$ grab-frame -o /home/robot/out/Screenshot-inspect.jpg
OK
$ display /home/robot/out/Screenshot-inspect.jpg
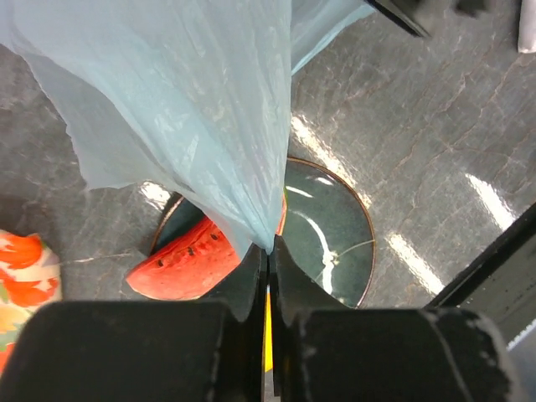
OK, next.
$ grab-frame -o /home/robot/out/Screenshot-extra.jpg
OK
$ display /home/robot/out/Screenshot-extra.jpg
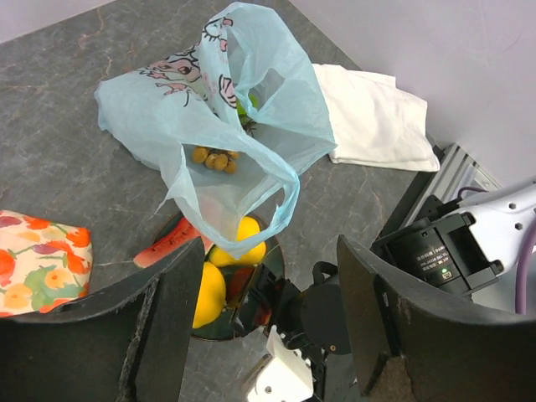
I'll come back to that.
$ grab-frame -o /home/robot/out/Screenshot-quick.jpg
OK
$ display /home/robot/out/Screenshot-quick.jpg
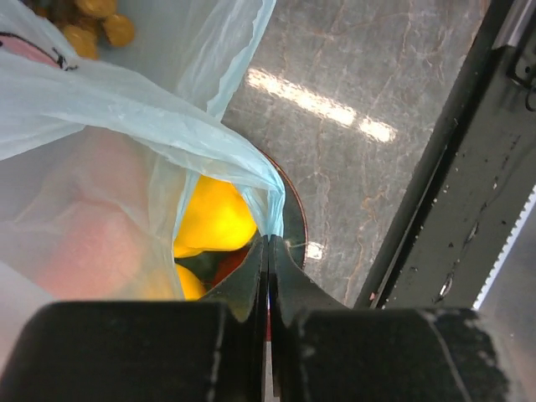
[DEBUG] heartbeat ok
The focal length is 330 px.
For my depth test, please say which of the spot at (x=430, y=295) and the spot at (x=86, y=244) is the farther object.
spot at (x=430, y=295)
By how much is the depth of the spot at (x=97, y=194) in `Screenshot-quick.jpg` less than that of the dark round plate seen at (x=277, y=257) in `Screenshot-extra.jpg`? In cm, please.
25.8
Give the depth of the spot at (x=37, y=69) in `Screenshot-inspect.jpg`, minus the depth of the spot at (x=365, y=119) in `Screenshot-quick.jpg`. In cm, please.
-7.7
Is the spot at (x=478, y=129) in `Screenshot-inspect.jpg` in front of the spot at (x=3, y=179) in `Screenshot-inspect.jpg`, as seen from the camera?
No
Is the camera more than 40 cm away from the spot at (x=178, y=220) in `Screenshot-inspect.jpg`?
No
